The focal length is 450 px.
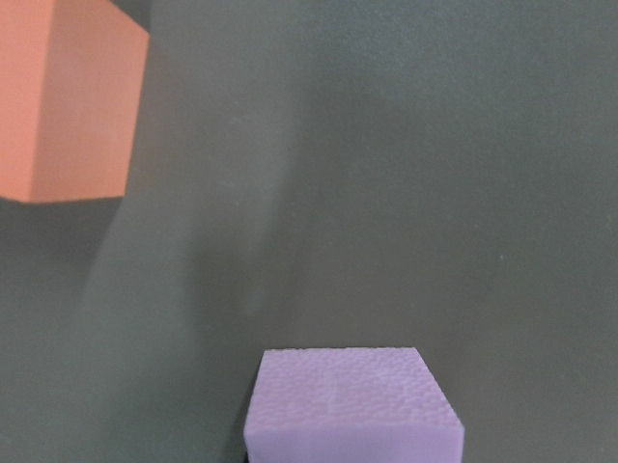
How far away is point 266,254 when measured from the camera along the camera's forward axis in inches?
7.16

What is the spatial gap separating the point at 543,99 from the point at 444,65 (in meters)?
0.041

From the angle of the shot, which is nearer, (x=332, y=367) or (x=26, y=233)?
(x=332, y=367)

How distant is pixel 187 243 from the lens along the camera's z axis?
0.182m

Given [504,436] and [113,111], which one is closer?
[113,111]

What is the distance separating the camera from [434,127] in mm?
175

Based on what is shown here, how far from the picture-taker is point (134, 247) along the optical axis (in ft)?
0.598

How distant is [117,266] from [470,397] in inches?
6.19

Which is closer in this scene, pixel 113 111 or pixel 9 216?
pixel 113 111

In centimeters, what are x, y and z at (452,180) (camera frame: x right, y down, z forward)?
(5.7, -1.9, 17.7)

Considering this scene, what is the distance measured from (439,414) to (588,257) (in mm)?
103

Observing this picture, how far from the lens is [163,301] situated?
0.605 feet

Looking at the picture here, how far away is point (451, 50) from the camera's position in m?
0.171

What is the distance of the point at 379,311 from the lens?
0.184 metres

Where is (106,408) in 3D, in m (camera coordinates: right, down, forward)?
(-0.087, 0.077, 0.190)

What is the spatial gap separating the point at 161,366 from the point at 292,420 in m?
0.086

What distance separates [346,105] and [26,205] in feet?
0.444

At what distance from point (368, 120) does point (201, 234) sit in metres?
0.081

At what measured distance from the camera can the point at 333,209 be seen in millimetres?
179

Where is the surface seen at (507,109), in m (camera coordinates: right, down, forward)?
(0.077, -0.047, 0.173)

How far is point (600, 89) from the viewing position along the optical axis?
0.172 m
